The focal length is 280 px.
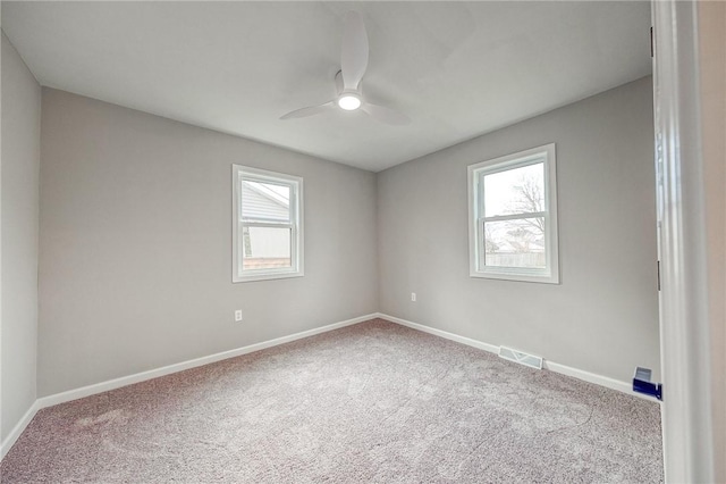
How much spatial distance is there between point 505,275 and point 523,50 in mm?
2016

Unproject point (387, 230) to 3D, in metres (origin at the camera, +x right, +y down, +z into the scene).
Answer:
(0.38, -0.18, 4.40)

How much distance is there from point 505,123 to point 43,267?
4.16 meters

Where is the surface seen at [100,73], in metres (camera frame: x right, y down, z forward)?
(-1.87, -1.20, 2.02)

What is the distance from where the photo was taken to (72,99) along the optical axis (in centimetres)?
226

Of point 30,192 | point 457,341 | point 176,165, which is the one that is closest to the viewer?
point 30,192

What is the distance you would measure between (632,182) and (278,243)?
347 centimetres

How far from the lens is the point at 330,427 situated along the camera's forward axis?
187 centimetres

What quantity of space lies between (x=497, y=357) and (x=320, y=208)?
9.02ft

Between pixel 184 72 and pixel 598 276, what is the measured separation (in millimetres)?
3606

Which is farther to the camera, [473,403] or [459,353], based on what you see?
[459,353]

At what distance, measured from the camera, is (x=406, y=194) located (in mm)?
4074

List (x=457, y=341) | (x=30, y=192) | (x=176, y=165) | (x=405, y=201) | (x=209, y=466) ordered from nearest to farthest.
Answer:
1. (x=209, y=466)
2. (x=30, y=192)
3. (x=176, y=165)
4. (x=457, y=341)
5. (x=405, y=201)

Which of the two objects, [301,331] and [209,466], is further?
[301,331]

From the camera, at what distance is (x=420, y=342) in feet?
11.2

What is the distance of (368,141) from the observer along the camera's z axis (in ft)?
11.0

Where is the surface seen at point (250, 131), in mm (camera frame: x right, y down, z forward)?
(-1193, -1169, 2994)

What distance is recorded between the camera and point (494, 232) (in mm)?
3164

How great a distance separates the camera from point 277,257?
139 inches

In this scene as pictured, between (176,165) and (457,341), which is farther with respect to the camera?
(457,341)

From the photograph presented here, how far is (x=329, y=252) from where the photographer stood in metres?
3.99

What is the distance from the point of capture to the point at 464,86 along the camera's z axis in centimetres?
223

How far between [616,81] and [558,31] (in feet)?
3.02
